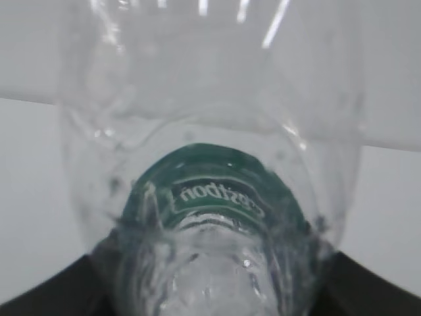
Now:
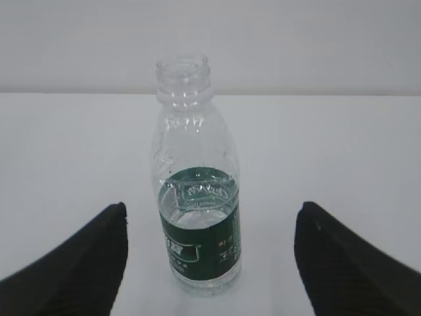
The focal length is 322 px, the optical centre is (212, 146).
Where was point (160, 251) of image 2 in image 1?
out of view
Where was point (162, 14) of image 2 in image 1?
[166, 57]
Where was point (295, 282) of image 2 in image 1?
out of view
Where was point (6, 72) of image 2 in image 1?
out of view
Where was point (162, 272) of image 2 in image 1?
out of view
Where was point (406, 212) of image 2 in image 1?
out of view
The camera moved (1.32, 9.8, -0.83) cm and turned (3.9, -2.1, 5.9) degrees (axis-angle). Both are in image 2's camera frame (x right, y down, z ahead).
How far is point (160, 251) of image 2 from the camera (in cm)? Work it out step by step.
Same point in image 1: out of view, so can't triangulate
Depth ≈ 23.4 cm
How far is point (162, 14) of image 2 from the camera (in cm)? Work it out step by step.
Same point in image 1: (166, 57)
Lens distortion: small
Without the rotation = (166, 57) rotated by (-3.9, 2.1, -5.9) degrees = (171, 85)
Parallax in y = 85 - 14 = 71 px
Pixels from centre = 85 - 146 = -61 px
Depth = (focal length · move down - pixels from centre · move ahead) / parallax = (322 · 9.8 - (-61) · (-0.83)) / 71 = (3155.6 - 50.63) / 71 = 3104.97 / 71 = 43.7 cm
